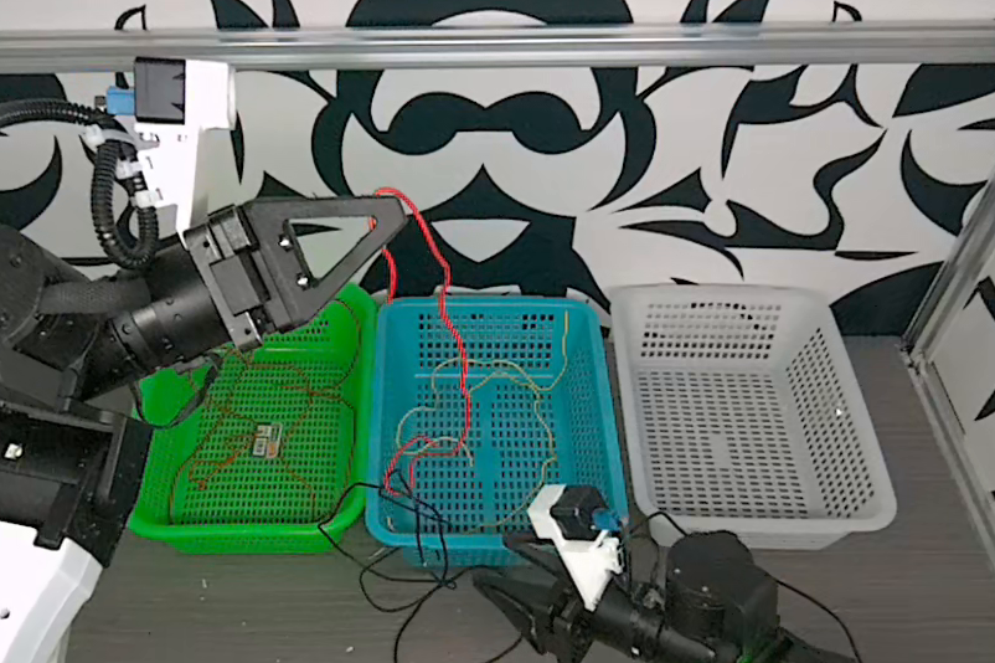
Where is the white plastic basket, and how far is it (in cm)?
(748, 414), 116.3 cm
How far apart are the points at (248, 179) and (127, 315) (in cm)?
67.5
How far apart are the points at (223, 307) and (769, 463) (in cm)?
83.2
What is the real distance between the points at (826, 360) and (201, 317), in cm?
85.8
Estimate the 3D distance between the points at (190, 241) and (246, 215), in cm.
3.7
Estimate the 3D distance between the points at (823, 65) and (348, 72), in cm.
50.8
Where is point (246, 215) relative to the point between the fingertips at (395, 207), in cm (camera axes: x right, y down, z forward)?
-7.3, 1.0, -2.5
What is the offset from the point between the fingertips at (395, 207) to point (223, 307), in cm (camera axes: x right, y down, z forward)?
-8.1, 5.8, -4.1
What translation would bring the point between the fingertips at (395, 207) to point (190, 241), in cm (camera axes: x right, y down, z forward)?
-9.5, 2.8, -4.9
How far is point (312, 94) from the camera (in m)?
1.02
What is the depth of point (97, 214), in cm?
45.5
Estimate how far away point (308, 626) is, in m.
0.98
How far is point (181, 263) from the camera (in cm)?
47.7
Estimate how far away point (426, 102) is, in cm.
102.8
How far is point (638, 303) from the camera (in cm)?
116.5
